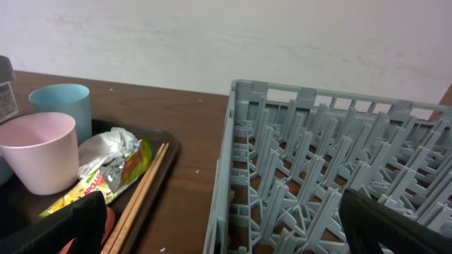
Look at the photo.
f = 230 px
the pinkish-white plastic cup along-axis offset from fingertips (cm): 17.9
the pinkish-white plastic cup lateral displacement from the gripper axis (cm; use signs: + is right): -23.3
